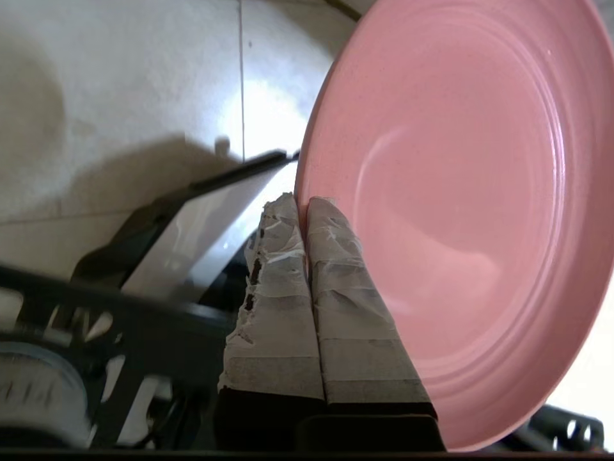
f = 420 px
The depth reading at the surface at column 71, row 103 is 57 cm.
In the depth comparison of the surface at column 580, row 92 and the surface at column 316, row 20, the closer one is the surface at column 580, row 92.
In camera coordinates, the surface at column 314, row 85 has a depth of 75 cm.
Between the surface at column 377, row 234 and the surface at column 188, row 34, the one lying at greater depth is the surface at column 188, row 34.
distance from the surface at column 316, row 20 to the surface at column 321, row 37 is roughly 3 cm
